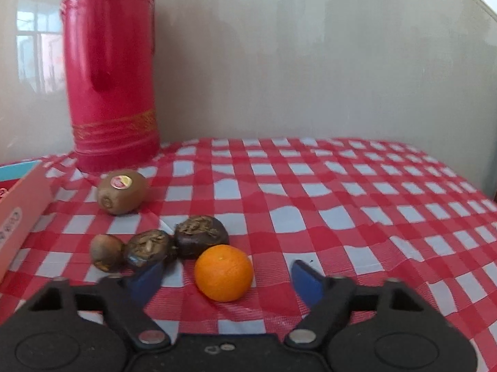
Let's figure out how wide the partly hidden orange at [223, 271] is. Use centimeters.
Roughly 3.7 centimeters.

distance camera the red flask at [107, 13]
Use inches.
Roughly 9.3 inches.

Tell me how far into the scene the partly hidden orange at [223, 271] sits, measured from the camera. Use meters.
Roughly 0.151 meters.

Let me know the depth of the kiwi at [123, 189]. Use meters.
Roughly 0.236 meters.

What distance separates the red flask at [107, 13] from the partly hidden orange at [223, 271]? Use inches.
Roughly 13.3 inches.

